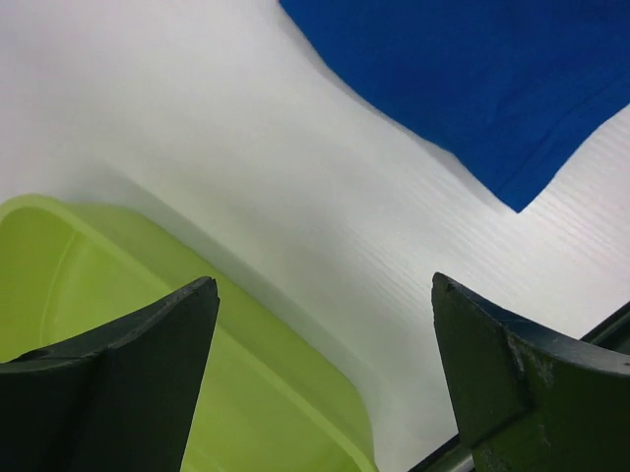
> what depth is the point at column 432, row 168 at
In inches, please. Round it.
10 in.
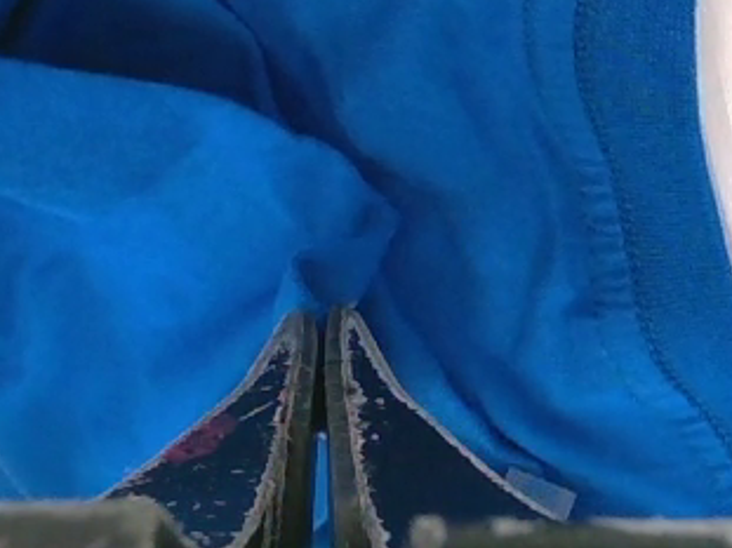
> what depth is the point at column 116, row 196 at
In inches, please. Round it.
6 in.
